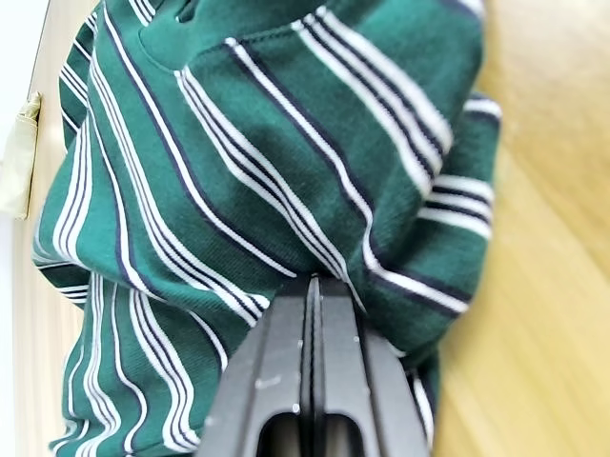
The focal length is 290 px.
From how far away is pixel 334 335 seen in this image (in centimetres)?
6.3

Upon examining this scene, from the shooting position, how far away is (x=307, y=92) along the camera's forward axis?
80 millimetres

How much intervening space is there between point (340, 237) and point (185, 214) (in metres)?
0.055

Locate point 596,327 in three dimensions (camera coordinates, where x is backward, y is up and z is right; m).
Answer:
(-0.062, -0.018, 0.063)

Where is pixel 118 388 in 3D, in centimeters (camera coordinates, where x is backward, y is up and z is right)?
(-13.4, -6.6, -8.9)

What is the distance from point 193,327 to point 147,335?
0.090ft

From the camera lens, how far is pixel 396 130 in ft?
0.239

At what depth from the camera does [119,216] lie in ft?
0.397

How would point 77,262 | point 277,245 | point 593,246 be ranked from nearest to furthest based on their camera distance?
point 593,246, point 277,245, point 77,262

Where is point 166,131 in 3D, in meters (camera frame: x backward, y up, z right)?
(-0.109, 0.044, -0.054)

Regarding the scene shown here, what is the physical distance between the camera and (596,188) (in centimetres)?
6.4

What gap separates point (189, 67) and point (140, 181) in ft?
0.156

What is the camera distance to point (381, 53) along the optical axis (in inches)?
2.90

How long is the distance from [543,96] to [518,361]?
65 millimetres

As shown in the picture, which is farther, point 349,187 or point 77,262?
point 77,262

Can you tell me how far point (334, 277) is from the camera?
0.085 meters

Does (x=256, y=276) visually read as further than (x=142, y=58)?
No

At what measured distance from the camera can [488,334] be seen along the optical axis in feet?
0.245

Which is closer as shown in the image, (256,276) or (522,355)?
(522,355)

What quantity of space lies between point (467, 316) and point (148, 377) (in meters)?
0.126

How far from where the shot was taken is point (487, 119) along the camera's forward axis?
68 mm

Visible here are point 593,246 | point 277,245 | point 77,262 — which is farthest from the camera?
point 77,262
